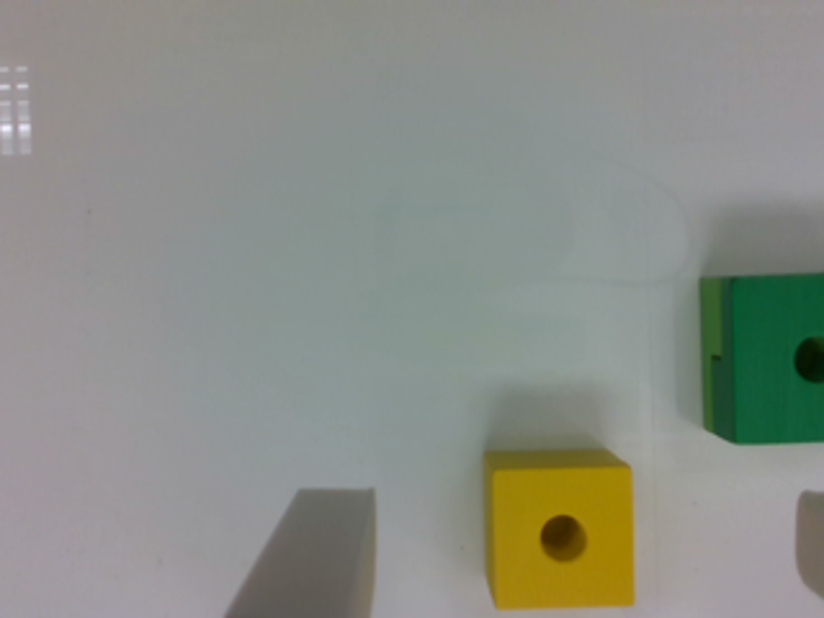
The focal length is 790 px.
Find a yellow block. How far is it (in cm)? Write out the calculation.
Pixel: (560, 544)
Edges: (486, 531), (633, 527)
Size in pixels = √((633 − 486)² + (531 − 527)²) = 147 px
Actual size ≈ 4.9 cm
Distance from the camera = focal length × actual size / size in pixels = 790 × 4.9 / 147 = 26.3 cm
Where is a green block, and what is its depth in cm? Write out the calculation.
Pixel: (768, 356)
Edges: (762, 276), (762, 441)
Size in pixels = 441 − 276 = 165 px
Actual size ≈ 5.5 cm
Distance from the camera = focal length × actual size / size in pixels = 790 × 5.5 / 165 = 26.3 cm
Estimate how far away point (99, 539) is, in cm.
29.4
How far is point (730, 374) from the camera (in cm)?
26.7
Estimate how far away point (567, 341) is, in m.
0.29
